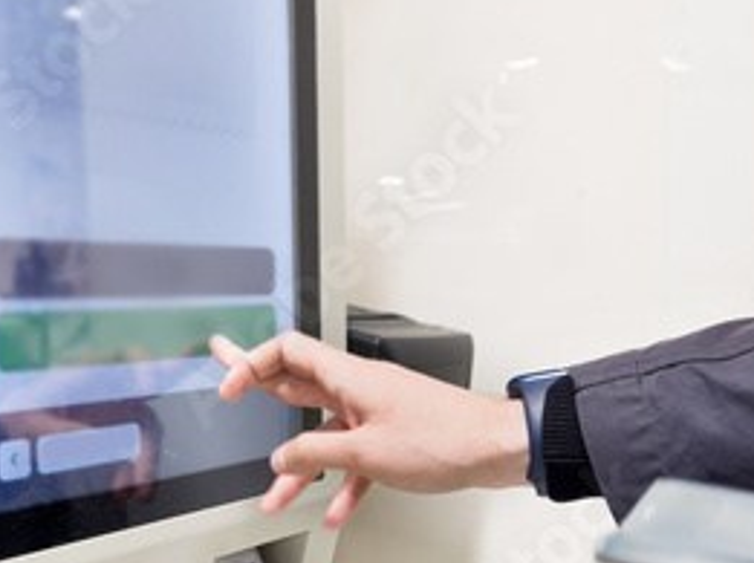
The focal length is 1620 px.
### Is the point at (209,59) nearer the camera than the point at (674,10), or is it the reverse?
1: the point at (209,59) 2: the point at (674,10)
1: the point at (209,59)

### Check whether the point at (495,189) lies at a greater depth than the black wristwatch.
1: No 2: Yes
2: Yes

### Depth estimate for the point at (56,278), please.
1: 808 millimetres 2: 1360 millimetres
1: 808 millimetres

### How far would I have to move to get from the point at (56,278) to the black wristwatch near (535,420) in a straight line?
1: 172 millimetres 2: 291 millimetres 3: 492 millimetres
2: 291 millimetres

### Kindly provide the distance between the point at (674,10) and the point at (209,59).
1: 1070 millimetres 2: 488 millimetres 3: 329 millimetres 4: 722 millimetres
3: 329 millimetres

